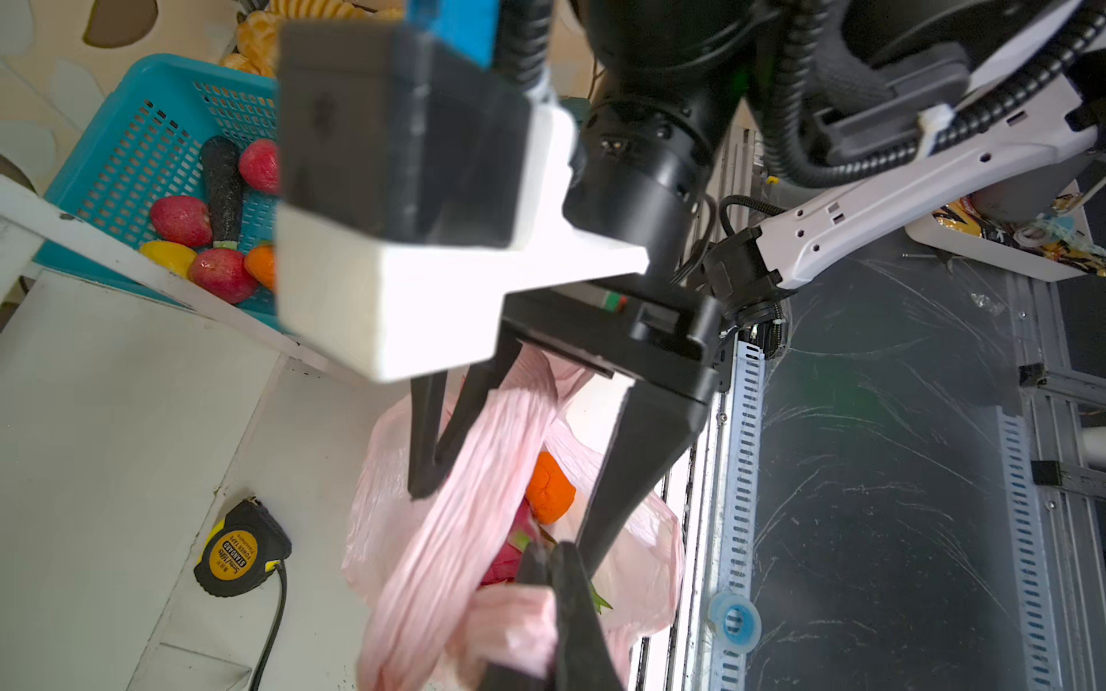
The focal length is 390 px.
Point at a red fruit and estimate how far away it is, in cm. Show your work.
Pixel: (178, 214)
Opposite edges: (181, 196), (181, 243)
Apparent size = 243 - 196 = 47 px
Real size: about 5.1 cm
Distance = focal length * real size / apparent size = 390 * 5.1 / 47 = 42.3 cm
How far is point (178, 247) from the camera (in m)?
0.442
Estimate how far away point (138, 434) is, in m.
0.281
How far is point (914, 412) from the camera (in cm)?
51.8
